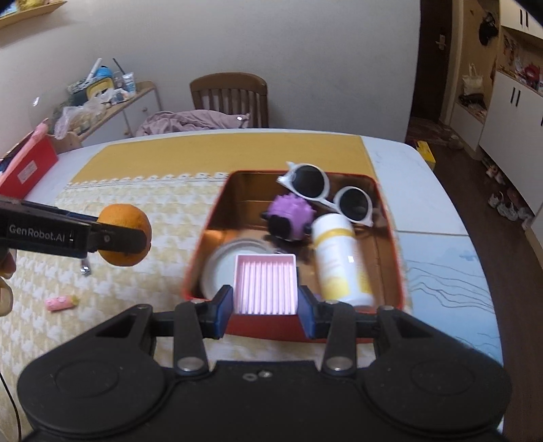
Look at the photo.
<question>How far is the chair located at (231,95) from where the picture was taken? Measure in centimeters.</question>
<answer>105.4 centimeters</answer>
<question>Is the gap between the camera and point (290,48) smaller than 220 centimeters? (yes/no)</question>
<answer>yes</answer>
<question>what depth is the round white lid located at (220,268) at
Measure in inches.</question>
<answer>9.6 inches</answer>
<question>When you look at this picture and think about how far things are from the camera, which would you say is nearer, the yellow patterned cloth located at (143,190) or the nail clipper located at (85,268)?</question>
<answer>the nail clipper</answer>
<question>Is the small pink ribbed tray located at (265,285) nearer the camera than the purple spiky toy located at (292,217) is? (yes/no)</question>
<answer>yes</answer>
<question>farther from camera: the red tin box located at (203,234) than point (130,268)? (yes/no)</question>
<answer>no</answer>
